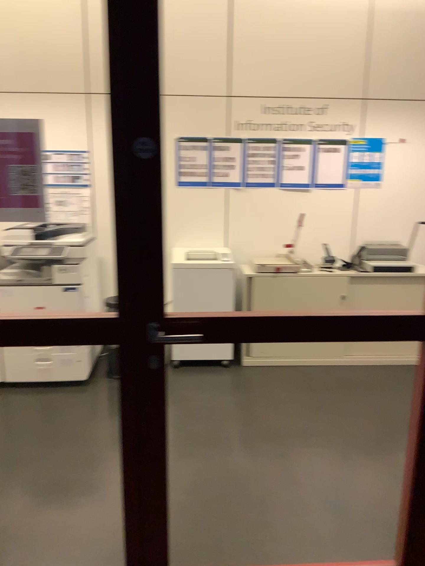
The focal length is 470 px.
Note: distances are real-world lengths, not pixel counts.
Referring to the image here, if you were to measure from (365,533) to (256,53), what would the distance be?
3.43 meters

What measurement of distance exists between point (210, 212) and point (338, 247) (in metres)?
1.20

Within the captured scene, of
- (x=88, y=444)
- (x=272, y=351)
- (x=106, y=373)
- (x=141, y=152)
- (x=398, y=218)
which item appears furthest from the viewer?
(x=398, y=218)

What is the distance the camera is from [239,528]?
6.84ft

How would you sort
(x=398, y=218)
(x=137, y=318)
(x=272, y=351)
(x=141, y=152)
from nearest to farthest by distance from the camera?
(x=141, y=152) → (x=137, y=318) → (x=272, y=351) → (x=398, y=218)

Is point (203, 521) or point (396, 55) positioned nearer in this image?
point (203, 521)

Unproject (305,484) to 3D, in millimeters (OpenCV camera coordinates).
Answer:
(474, 1050, 2371)

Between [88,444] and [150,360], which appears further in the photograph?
[88,444]

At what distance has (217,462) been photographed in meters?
2.56

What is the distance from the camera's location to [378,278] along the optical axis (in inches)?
149

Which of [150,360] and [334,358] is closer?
[150,360]

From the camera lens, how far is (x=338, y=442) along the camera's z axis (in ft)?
8.99

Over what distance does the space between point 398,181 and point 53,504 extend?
11.8ft

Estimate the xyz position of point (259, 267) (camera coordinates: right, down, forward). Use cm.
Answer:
(39, -8, 388)

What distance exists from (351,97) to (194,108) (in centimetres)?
132

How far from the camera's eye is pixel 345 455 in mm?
2605

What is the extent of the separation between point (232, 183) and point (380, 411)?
2.13 metres

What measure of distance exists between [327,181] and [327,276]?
34.2 inches

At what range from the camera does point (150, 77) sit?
132 cm

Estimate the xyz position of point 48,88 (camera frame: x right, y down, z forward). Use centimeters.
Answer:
(-128, -149, 370)

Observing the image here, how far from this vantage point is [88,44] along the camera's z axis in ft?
12.0

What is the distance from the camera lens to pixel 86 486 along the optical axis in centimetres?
233

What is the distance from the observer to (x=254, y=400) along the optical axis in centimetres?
328
